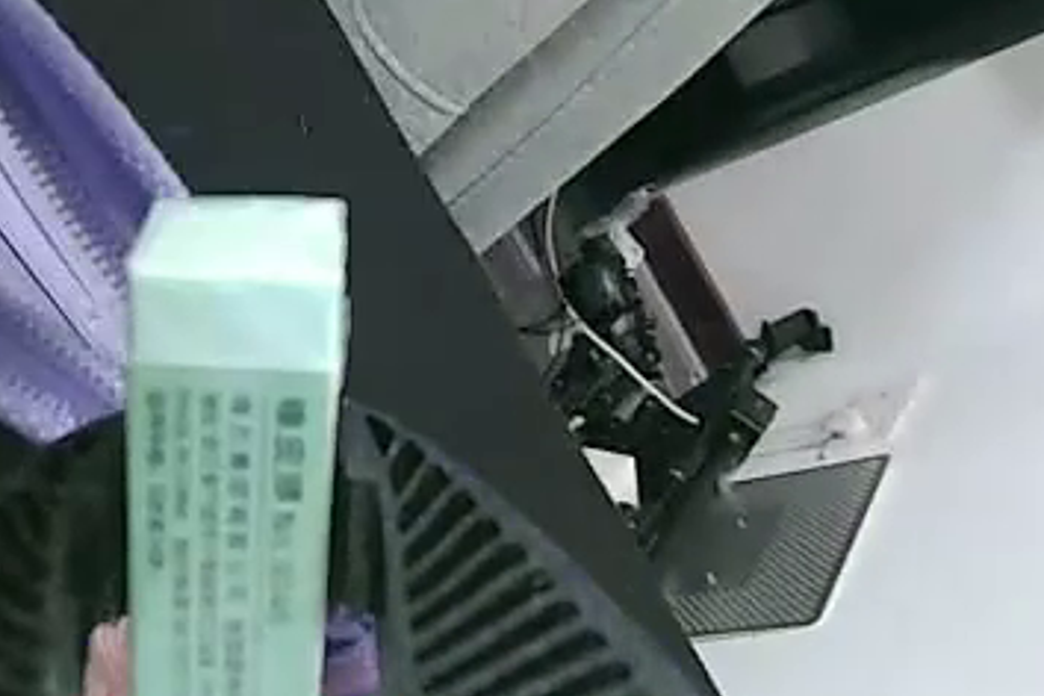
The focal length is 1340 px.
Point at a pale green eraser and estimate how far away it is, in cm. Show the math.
Pixel: (237, 535)
Edge pixels: (128, 542), (329, 546)
Size in pixels = √((329 - 128)² + (546 - 542)²) = 201 px
Physical size ≈ 1.8 cm
Depth = focal length × physical size / size in pixels = 1340 × 1.8 / 201 = 12.0 cm
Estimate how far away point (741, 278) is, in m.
1.846
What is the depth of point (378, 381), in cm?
40.5
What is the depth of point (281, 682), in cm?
12.6
